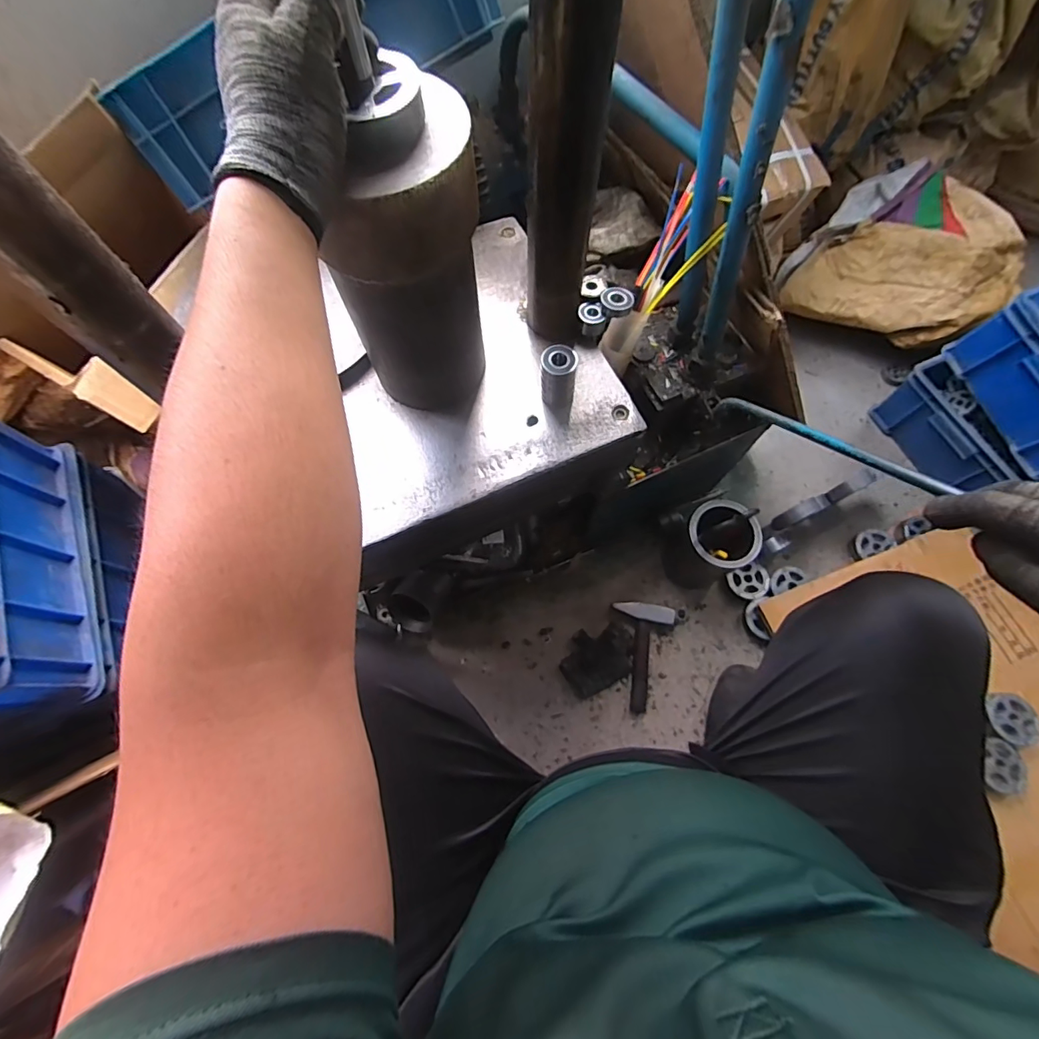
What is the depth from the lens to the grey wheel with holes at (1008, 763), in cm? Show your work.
Edge pixels: (1002, 740), (1002, 797)
Physical size parallel to the image plane ~ 8.9 cm
Size in pixels = 797 - 740 = 57 px
Focal length ~ 470 px
Depth = focal length * physical size / size in pixels = 470 * 8.9 / 57 = 73.4 cm
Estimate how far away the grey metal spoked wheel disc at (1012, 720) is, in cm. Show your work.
Edge pixels: (1016, 695), (1016, 748)
Physical size parallel to the image plane ~ 8.6 cm
Size in pixels = 748 - 695 = 53 px
Depth = focal length * physical size / size in pixels = 470 * 8.6 / 53 = 76.3 cm
